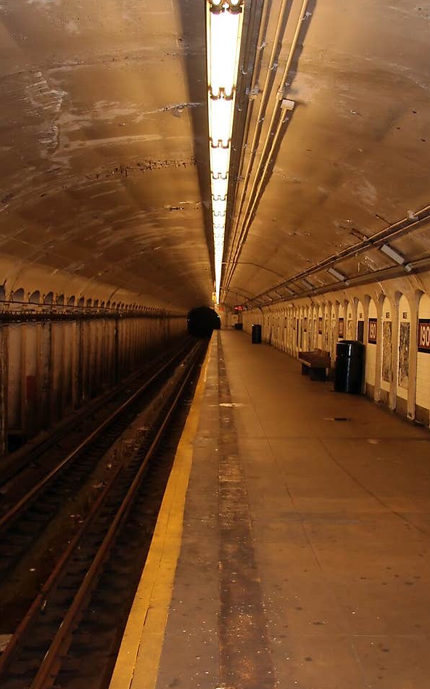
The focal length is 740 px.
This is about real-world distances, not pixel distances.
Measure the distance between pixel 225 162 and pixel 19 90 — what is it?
2.57 metres

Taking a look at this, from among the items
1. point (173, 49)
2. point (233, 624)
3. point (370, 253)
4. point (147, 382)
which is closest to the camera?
point (233, 624)

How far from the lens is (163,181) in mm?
11834

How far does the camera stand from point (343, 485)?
9.40 m

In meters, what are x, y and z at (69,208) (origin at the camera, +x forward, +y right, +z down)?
(11.79, -2.29, -2.13)

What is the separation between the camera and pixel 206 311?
7631cm

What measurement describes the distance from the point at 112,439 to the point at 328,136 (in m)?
10.4

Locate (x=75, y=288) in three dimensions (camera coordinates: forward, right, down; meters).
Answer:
(19.09, -3.58, -1.42)

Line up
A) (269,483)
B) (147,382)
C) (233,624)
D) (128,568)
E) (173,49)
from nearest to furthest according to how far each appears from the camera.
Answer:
(233,624), (173,49), (128,568), (269,483), (147,382)

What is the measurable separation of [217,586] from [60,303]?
13.2 metres

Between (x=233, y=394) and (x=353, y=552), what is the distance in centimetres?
1361

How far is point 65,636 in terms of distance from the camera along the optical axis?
6151mm

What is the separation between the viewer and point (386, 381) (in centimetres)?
1784

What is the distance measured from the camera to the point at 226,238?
60.9ft

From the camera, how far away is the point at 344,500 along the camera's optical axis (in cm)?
861

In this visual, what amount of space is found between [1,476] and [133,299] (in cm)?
1915

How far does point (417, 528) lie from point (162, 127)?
522cm

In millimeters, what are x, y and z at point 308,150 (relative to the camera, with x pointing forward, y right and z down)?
(9119, 1119, -2310)

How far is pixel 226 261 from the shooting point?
27.0 metres

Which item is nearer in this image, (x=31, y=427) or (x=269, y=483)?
(x=269, y=483)

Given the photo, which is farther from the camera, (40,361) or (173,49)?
(40,361)

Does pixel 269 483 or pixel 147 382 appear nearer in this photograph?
pixel 269 483

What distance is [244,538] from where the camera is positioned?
709 cm
